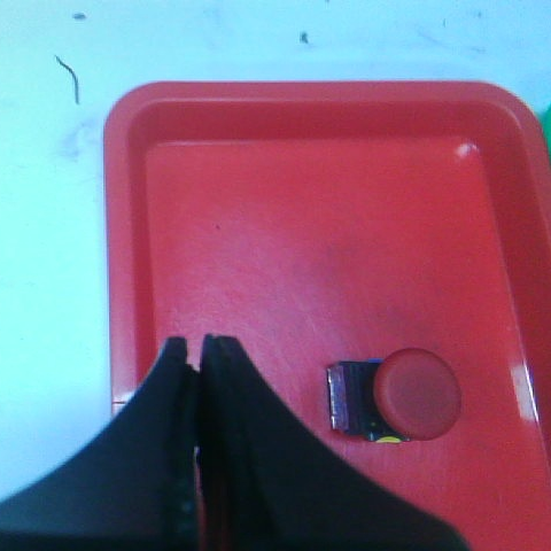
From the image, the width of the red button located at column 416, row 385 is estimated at 36 millimetres.
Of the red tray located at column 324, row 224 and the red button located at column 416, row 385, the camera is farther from the red tray.
